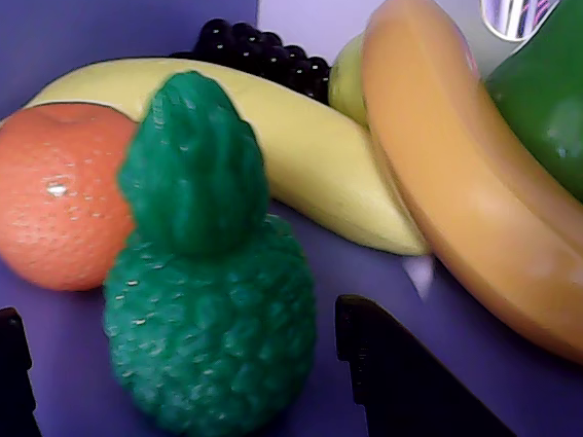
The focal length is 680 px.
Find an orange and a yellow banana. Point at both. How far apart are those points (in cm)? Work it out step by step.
Orange: at (43, 195), depth ≈ 14.9 cm
Yellow banana: at (326, 171), depth ≈ 19.4 cm
Difference across the image ≈ 6.7 cm
Depth difference = 19.4 - 14.9 = 4.5 cm
Straight-line distance = √(difference across the image² + depth difference²) = √(6.7² + 4.5²) = 8.1 cm
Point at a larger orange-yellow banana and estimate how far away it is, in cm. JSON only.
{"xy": [460, 211], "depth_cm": 15.5}
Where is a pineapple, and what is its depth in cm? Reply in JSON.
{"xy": [208, 303], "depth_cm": 10.7}
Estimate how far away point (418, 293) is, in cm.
17.8
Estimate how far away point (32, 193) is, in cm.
14.9
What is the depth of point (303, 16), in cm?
31.4
